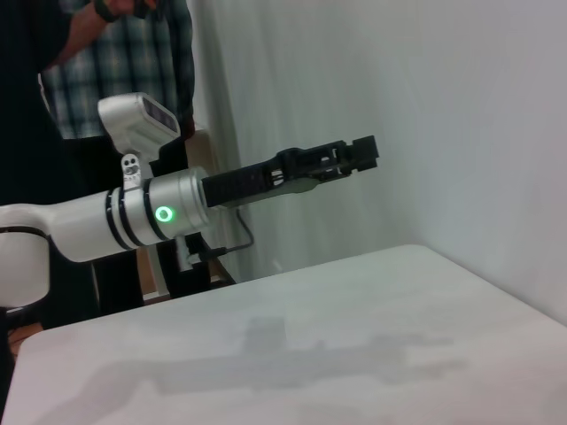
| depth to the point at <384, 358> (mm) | 561 |
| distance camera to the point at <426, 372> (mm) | 526 |
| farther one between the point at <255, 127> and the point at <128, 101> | point at <255, 127> |
